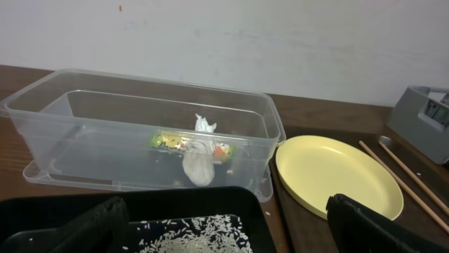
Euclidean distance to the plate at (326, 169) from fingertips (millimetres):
329
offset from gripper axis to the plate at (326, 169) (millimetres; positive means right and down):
[167, 156]
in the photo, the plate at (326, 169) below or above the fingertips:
above
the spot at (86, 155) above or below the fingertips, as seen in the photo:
above
